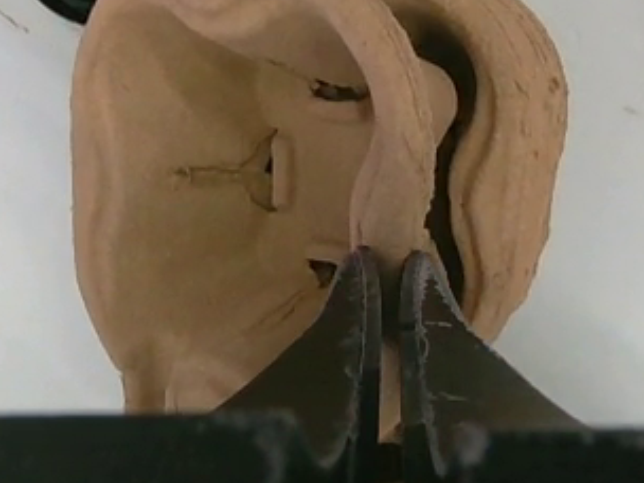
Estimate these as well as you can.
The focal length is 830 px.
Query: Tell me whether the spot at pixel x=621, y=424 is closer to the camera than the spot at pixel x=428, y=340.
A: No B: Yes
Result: A: No
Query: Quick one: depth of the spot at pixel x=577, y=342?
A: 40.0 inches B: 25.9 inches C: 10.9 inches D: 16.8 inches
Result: C: 10.9 inches
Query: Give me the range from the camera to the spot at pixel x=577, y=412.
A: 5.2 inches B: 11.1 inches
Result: B: 11.1 inches
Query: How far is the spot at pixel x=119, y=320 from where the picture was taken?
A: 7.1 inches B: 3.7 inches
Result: A: 7.1 inches
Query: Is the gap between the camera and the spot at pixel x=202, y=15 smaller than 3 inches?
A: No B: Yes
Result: A: No
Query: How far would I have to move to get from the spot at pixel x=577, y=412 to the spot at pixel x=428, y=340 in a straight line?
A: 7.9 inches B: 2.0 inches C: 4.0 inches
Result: A: 7.9 inches
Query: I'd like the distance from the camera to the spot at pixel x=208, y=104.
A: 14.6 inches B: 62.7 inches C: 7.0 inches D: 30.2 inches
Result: C: 7.0 inches
